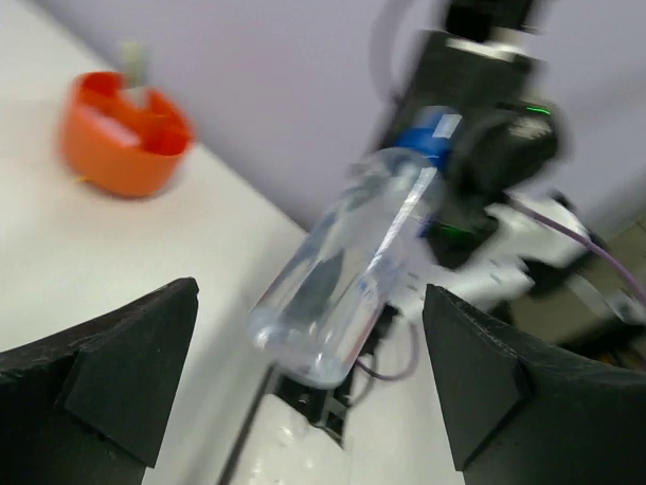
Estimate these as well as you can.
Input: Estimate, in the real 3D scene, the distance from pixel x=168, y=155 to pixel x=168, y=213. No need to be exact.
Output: 0.08 m
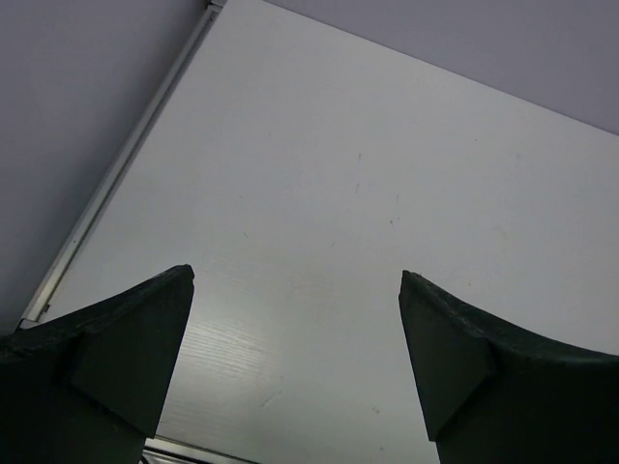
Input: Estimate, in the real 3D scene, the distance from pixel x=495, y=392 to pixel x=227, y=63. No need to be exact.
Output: 0.64 m
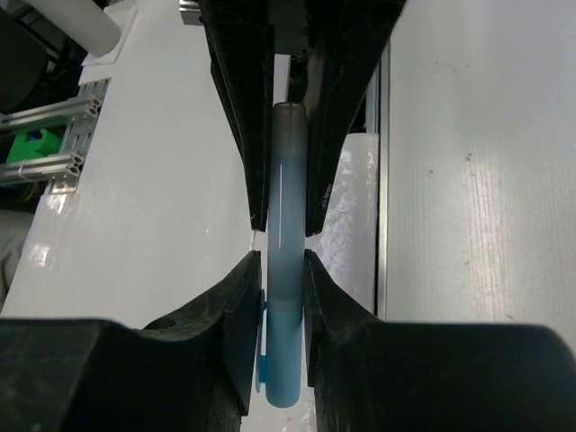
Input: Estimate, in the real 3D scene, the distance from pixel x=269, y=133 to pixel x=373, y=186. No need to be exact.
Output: 0.29 m
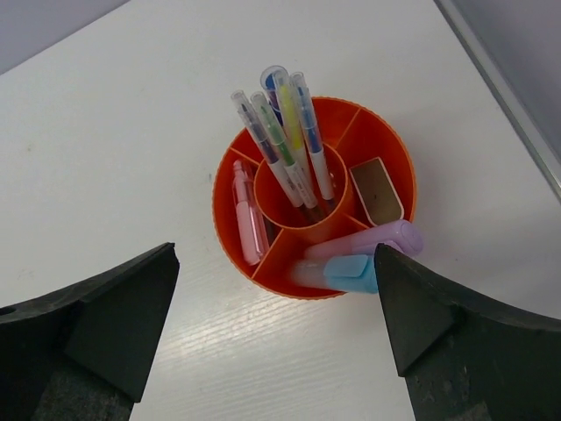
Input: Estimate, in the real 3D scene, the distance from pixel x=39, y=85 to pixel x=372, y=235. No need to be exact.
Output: 0.52 m
